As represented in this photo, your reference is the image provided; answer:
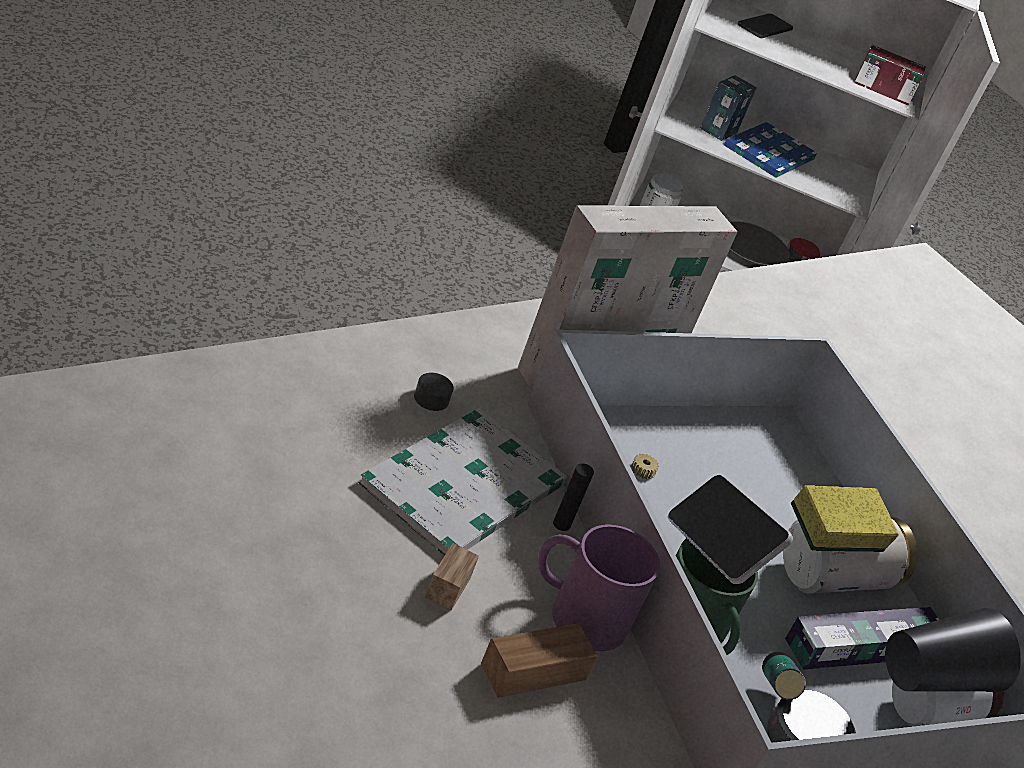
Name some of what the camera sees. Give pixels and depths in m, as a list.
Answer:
- cup [955, 654]: 1.367 m
- gear [644, 466]: 1.657 m

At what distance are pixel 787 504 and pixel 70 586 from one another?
2.832 feet

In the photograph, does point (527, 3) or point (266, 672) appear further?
point (527, 3)

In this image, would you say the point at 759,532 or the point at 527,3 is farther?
the point at 527,3

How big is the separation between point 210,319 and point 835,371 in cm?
135.2

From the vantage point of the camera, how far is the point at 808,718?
1384mm

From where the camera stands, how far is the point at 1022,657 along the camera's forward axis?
4.843 ft

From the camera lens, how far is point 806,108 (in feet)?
11.09

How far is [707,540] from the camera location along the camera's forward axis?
1.43 meters

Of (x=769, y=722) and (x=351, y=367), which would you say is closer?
(x=769, y=722)

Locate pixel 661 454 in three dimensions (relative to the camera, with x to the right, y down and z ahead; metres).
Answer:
(0.187, 0.088, 1.707)

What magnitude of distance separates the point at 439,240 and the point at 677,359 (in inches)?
57.54

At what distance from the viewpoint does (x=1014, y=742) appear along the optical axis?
138.0 cm

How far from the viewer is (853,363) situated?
2004mm

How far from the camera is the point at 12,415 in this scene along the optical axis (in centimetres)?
145.2

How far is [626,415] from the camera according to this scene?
174.9 cm

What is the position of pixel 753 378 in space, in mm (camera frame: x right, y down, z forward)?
(320, -7, 1805)

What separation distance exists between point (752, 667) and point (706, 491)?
0.19m
